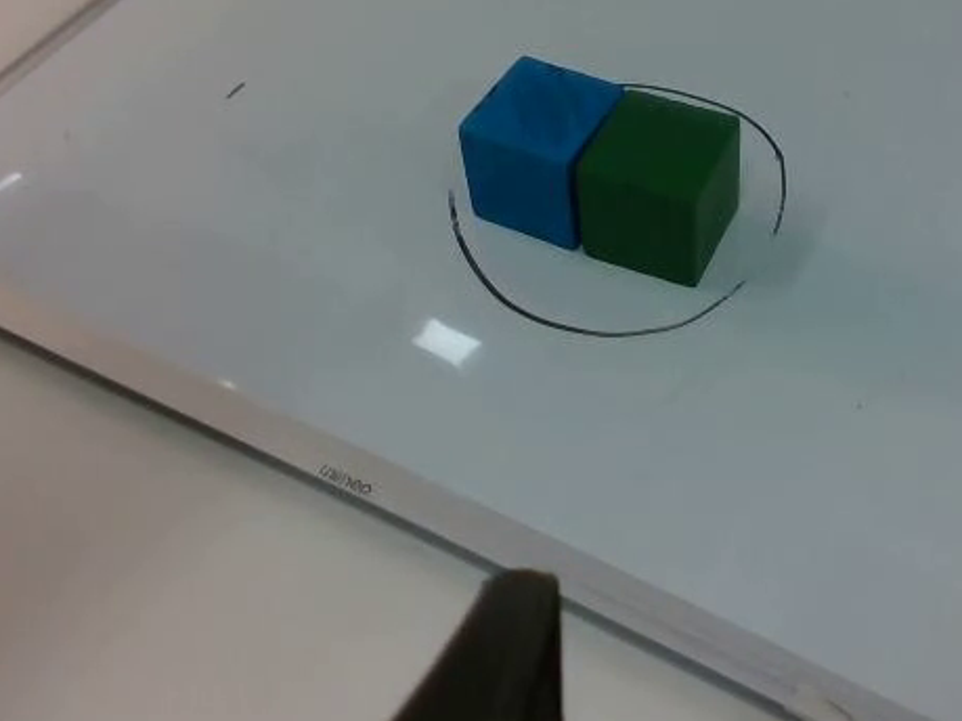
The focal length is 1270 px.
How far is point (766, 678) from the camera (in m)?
0.394
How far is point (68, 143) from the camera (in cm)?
58.3
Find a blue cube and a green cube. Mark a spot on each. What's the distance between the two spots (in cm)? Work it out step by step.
Blue cube: at (525, 137), depth ≈ 48.6 cm
Green cube: at (654, 175), depth ≈ 46.9 cm
Offset in the image plane ≈ 5.2 cm
Depth offset = 48.6 - 46.9 = 1.7 cm
Total distance = √(offset in the image plane² + depth offset²) = √(5.2² + 1.7²) = 5.5 cm
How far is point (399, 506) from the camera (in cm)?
44.1
